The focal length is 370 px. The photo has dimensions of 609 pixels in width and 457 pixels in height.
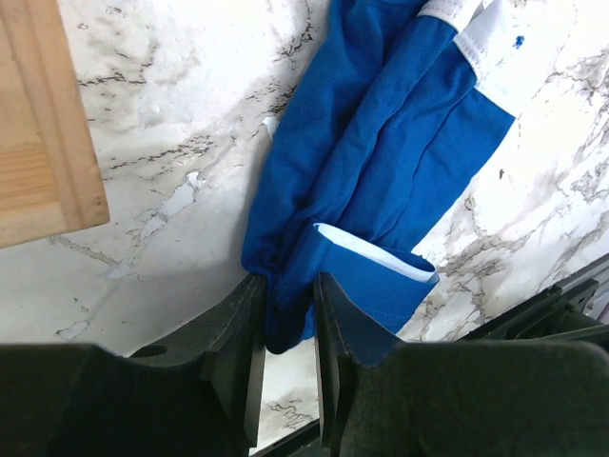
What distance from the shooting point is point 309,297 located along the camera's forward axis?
0.470ft

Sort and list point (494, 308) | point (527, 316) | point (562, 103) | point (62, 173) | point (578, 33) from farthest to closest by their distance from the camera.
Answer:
1. point (527, 316)
2. point (494, 308)
3. point (562, 103)
4. point (578, 33)
5. point (62, 173)

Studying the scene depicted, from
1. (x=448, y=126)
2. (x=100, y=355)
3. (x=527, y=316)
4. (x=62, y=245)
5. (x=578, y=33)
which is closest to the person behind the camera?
(x=100, y=355)

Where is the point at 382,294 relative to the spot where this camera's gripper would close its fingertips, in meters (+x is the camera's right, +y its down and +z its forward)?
(0.039, 0.008, 0.013)

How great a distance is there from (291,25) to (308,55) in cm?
1.2

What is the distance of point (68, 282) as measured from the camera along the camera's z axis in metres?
0.114

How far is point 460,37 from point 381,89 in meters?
0.041

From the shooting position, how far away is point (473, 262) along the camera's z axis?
262 millimetres

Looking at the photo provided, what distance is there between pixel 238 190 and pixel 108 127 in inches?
1.83

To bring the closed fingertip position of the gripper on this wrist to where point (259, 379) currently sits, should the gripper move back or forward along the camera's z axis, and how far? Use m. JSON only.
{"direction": "back", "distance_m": 0.020}

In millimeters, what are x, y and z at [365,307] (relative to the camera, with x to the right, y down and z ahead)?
(25, 32, 163)

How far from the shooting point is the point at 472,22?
13.9 centimetres

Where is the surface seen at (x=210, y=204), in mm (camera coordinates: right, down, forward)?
(-34, -10, 131)

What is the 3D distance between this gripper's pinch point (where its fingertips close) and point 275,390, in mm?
77

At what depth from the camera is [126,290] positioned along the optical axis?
0.412 ft

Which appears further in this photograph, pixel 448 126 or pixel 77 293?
pixel 448 126

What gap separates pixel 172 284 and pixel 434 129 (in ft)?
0.396

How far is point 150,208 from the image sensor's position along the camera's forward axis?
0.393 ft

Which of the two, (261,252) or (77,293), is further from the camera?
(261,252)

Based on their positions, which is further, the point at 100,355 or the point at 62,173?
the point at 62,173

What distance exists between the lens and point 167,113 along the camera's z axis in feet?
0.365

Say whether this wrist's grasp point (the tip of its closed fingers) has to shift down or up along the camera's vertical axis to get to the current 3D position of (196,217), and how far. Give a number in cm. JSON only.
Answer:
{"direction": "up", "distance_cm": 2.4}

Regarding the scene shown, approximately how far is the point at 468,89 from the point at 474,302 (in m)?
0.191

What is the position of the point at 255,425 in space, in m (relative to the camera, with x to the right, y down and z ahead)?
(-0.017, 0.062, 0.120)

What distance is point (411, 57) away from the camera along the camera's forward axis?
128mm

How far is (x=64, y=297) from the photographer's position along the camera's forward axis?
0.377 feet

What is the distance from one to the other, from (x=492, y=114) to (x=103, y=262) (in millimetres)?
165
